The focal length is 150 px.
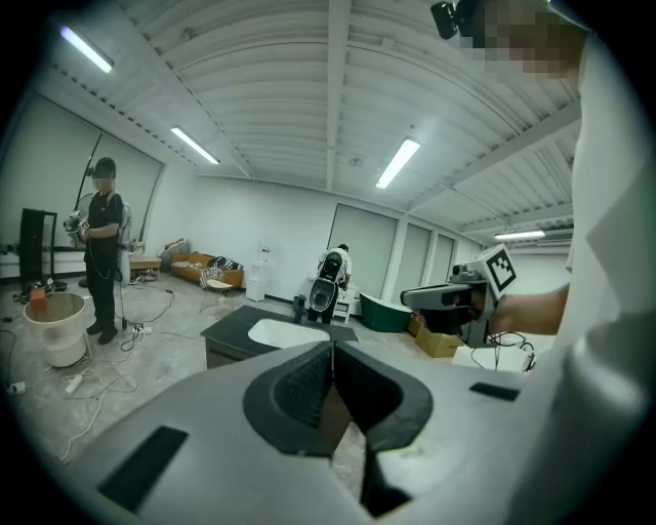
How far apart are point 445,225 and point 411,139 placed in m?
3.194

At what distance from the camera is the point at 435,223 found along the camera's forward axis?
3516 millimetres

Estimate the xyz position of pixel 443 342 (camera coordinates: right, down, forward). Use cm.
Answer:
(192.8, 139.9, 221.5)

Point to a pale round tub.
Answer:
(56, 323)

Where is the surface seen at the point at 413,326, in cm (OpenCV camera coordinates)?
(175.0, 138.3, 304.8)

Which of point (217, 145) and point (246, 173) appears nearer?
point (217, 145)

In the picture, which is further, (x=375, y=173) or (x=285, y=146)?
(x=375, y=173)

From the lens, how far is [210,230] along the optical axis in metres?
3.265

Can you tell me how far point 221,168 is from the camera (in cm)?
310.2

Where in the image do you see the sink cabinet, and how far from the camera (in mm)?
(231, 329), 666 mm

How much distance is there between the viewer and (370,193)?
3389 mm

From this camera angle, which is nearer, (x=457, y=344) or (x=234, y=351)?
(x=234, y=351)

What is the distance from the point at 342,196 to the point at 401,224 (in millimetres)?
1608

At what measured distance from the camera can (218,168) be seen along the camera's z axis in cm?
309.5

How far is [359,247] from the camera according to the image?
144.16 inches

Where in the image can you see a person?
[101, 246]

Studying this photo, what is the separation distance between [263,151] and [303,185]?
115.8cm

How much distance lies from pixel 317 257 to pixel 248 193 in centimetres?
237.9

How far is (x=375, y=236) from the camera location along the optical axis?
145.07 inches

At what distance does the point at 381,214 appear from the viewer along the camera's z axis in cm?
365.6
